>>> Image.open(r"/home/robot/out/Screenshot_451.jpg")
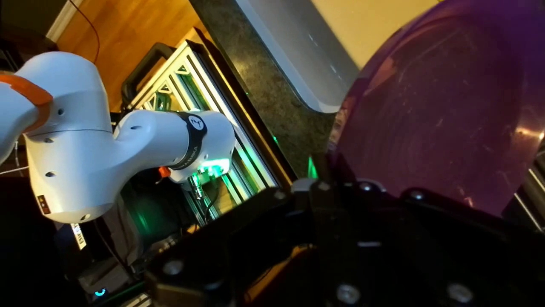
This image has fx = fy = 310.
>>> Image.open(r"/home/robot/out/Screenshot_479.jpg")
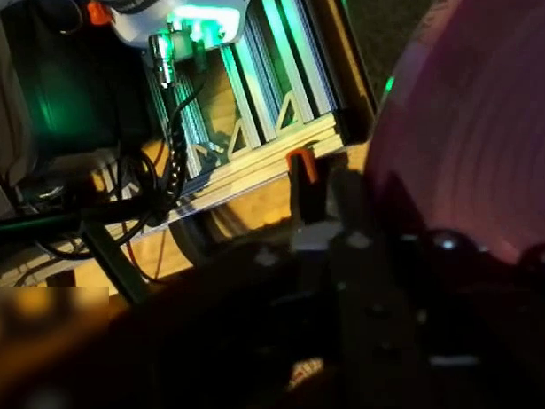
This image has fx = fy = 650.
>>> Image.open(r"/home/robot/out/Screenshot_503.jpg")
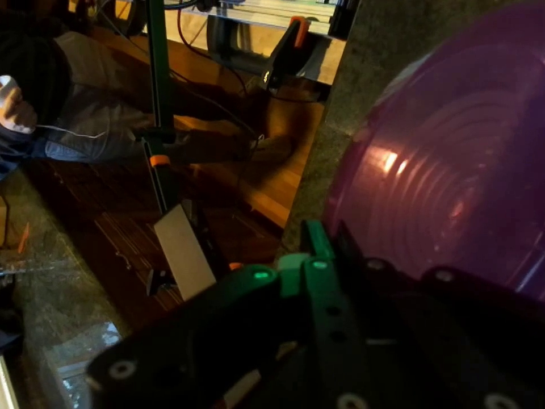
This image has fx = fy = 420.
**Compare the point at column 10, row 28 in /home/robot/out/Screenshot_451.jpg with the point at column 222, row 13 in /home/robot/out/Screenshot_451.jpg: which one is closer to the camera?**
The point at column 222, row 13 in /home/robot/out/Screenshot_451.jpg.

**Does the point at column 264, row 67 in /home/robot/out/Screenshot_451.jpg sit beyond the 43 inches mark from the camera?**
No.

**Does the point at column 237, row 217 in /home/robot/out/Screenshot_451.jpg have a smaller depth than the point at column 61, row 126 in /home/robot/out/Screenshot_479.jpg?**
Yes.

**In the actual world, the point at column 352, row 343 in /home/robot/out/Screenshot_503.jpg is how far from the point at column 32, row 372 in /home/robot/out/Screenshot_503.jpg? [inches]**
64.3 inches.

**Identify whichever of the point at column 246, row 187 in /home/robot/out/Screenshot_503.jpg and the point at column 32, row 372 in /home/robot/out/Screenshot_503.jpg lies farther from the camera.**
The point at column 246, row 187 in /home/robot/out/Screenshot_503.jpg.

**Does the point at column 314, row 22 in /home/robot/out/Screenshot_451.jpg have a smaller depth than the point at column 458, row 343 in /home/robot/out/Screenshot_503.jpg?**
No.

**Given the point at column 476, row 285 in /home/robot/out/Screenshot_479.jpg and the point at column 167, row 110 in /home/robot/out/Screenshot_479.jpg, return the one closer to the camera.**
The point at column 476, row 285 in /home/robot/out/Screenshot_479.jpg.

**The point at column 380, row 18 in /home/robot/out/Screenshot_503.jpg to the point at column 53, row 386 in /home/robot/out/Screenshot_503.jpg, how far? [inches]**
53.4 inches.

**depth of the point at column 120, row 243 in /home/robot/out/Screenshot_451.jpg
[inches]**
26.2 inches.

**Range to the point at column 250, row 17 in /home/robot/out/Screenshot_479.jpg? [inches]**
27.9 inches.

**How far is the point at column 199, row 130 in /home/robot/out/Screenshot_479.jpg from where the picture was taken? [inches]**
29.7 inches.

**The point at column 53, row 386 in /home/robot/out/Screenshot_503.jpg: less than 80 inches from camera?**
Yes.

